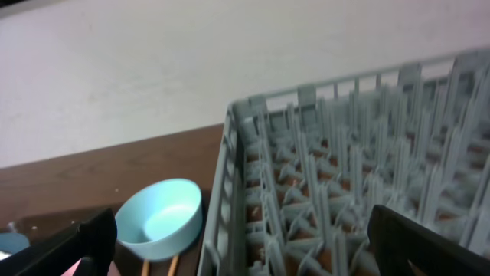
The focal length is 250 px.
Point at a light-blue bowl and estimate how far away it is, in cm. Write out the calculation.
Position in the image: (158, 217)
Edges: (157, 182), (160, 259)
Apparent span = √((160 − 157)² + (259 − 182)²) = 77 px
Real span ≈ 11.2 cm
Distance from the camera = focal length × real span ÷ apparent span = 250 × 11.2 ÷ 77 = 36.4 cm
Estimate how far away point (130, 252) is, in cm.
34.5
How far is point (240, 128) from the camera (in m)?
0.49
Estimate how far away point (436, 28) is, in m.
0.51
